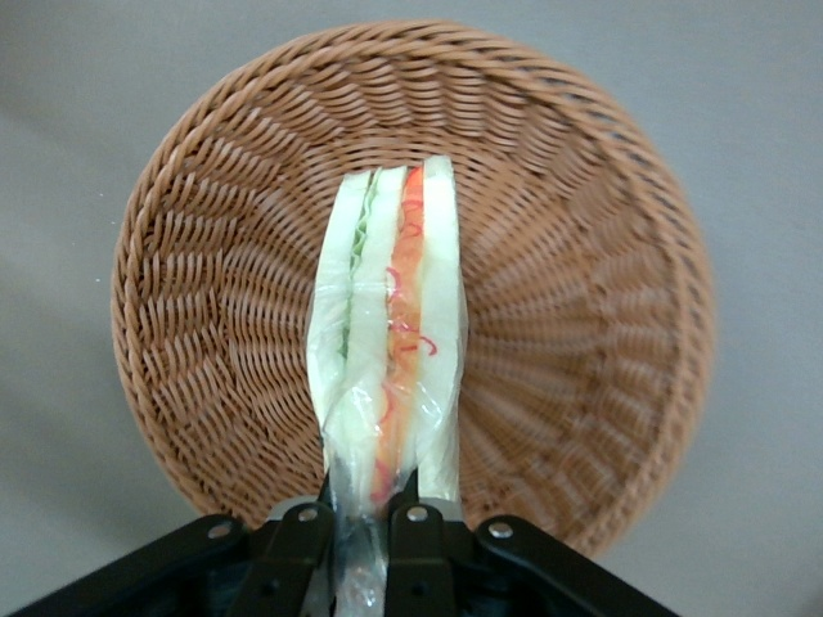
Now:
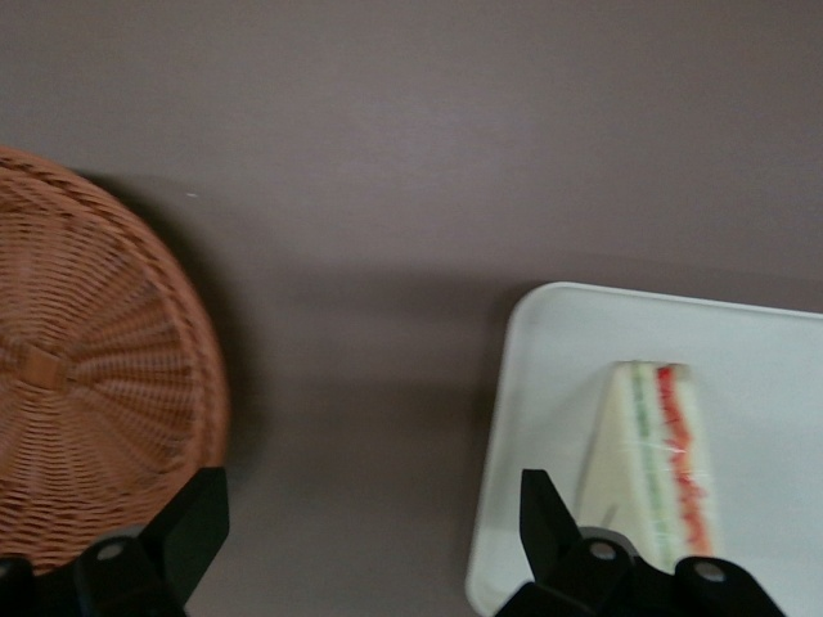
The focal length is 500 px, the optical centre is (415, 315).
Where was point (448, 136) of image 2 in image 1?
out of view
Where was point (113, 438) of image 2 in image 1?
hidden
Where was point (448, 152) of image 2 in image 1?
out of view
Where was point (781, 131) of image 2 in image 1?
out of view
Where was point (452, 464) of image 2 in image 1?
out of view
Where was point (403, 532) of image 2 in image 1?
out of view
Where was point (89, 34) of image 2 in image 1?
out of view
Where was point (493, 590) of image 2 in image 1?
out of view
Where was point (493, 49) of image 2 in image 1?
out of view
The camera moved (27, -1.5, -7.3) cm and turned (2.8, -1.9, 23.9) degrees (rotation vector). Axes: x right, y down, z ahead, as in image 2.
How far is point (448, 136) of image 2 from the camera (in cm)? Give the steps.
In image 1: out of view, so can't triangulate
Depth: about 32.1 cm
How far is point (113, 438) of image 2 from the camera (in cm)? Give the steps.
In image 1: hidden, so can't triangulate
Depth: about 36.2 cm
